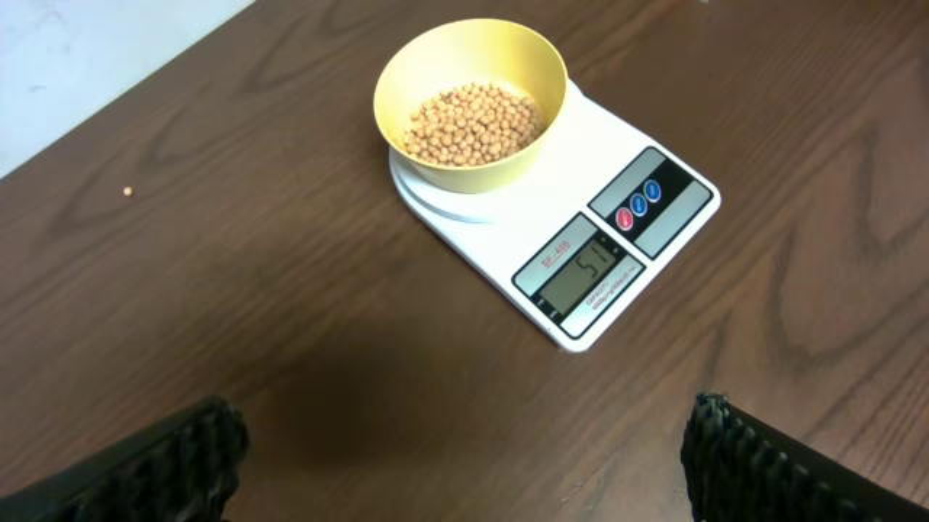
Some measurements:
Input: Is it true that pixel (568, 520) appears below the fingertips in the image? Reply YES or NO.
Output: YES
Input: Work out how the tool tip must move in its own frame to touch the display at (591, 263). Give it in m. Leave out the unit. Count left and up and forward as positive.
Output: -0.078, -0.059, 0.196
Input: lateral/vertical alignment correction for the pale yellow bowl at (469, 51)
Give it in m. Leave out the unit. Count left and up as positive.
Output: -0.001, 0.060
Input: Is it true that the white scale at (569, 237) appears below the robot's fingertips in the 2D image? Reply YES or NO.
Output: NO
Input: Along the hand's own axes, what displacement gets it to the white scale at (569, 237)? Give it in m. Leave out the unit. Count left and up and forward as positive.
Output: -0.066, -0.047, 0.209
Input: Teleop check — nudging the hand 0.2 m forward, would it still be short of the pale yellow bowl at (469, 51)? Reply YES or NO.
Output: YES
